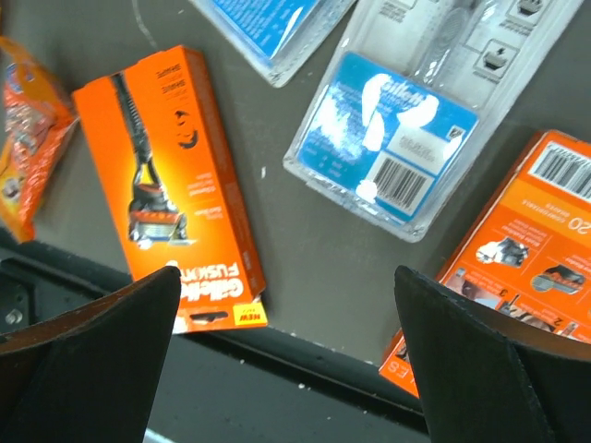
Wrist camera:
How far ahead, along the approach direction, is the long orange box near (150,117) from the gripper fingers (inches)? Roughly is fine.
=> Approximately 5 in.
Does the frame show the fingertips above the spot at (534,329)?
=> Yes.
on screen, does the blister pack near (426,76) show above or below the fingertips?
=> In the picture, the blister pack near (426,76) is above the fingertips.
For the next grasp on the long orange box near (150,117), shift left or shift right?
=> I'd say left.
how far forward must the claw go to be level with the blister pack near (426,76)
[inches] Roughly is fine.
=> Approx. 5 in.
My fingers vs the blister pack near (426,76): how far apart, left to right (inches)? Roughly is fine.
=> From here, 3 in to the right.
